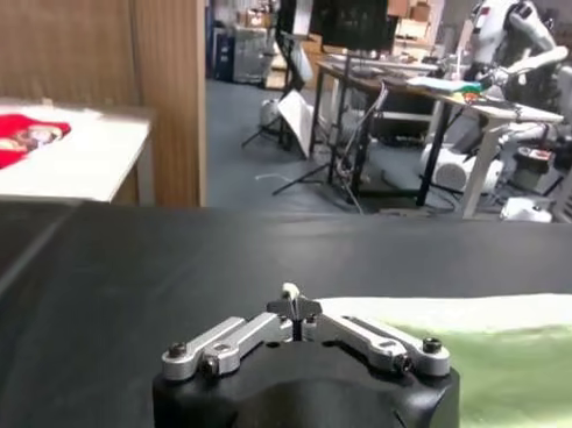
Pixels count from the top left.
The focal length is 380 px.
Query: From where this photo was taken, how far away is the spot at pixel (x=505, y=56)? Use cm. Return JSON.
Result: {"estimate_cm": 259.8}
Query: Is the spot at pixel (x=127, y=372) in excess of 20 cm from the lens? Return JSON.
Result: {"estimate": true}
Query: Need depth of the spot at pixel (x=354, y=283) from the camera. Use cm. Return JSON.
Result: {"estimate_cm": 43.1}
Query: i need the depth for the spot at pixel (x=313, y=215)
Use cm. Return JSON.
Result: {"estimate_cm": 56.1}
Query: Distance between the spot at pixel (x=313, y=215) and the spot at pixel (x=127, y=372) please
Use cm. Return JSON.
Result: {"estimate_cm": 33.5}
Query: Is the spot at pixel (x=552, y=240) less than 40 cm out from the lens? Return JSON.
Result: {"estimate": false}
